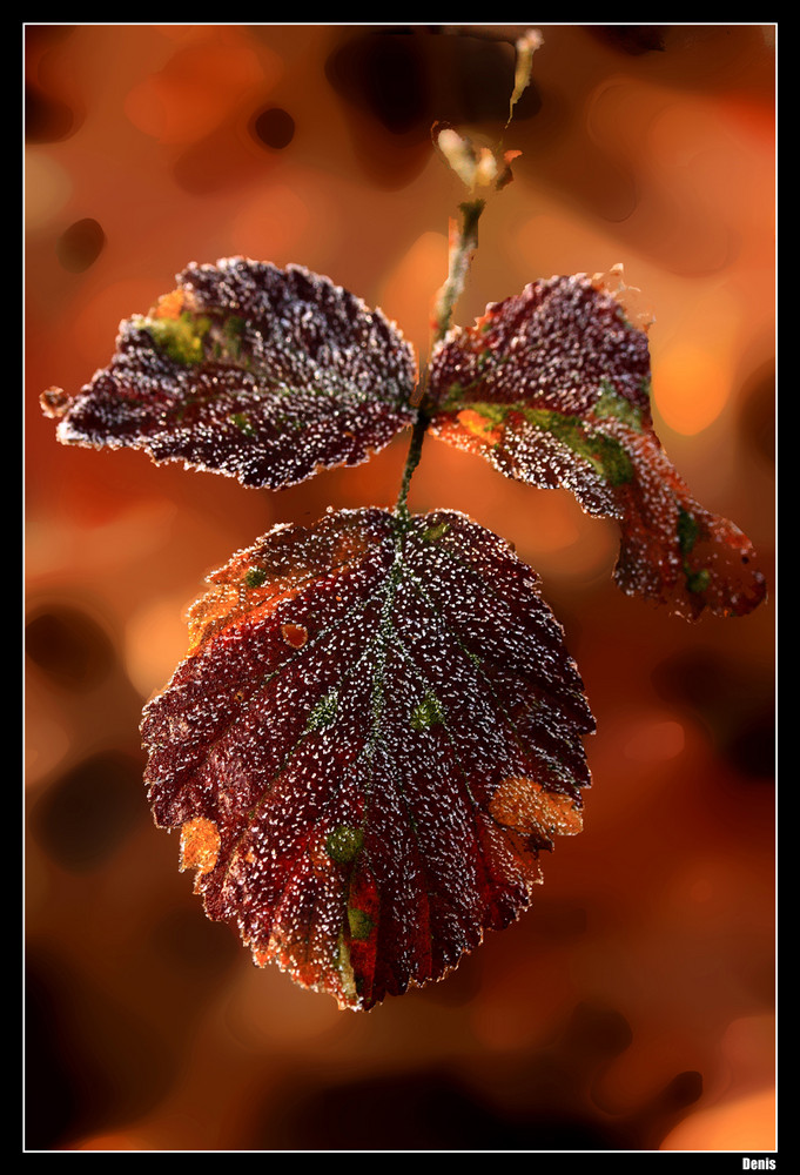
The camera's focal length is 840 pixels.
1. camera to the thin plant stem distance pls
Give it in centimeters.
Around 8.3 centimeters
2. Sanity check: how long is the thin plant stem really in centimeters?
Around 3.3 centimeters
